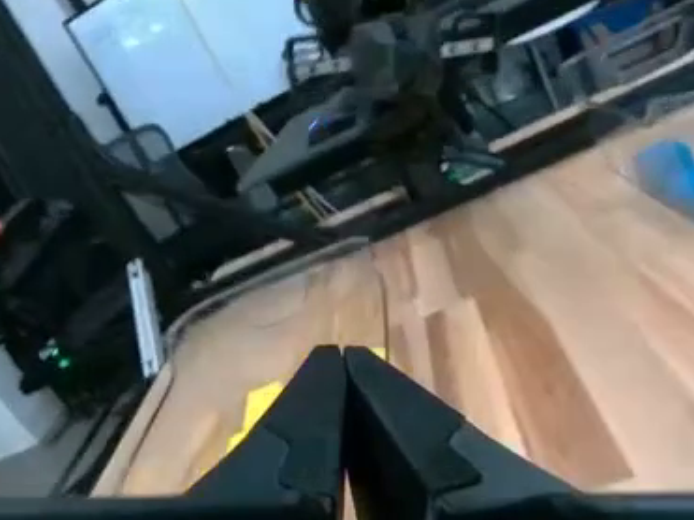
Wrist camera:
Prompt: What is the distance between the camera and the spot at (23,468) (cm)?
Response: 256.1 centimetres

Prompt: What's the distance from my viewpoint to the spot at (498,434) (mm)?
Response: 361 millimetres

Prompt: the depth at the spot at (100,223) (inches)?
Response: 28.2 inches

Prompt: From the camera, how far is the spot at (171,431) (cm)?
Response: 54.3 centimetres

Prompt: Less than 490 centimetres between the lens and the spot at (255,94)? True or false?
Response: true

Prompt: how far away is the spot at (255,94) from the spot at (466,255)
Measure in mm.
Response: 2508 millimetres

